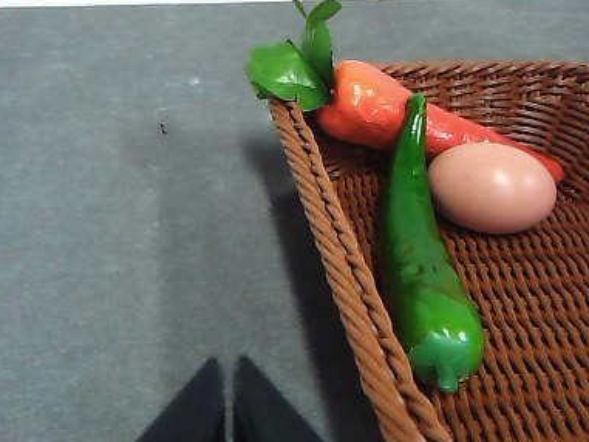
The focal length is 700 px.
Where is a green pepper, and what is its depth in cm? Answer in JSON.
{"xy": [432, 311], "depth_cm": 25.8}
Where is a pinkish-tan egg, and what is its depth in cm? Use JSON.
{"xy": [490, 187], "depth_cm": 33.2}
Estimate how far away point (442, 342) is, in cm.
25.1
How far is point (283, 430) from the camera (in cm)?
9.3
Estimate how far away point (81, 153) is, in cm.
44.6
